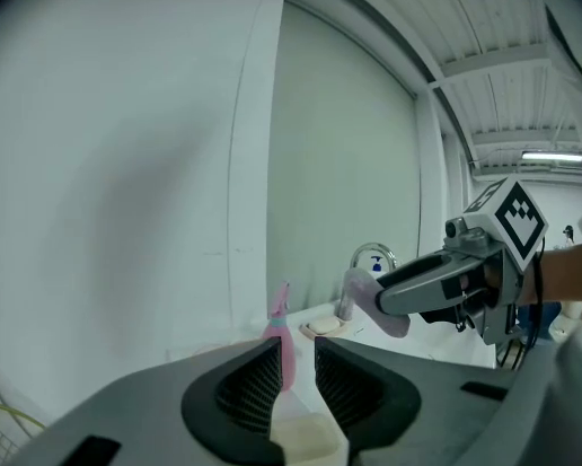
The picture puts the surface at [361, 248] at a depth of 49.4 cm.
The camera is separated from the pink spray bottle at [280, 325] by 26.8 cm.
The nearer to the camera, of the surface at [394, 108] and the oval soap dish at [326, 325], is the oval soap dish at [326, 325].
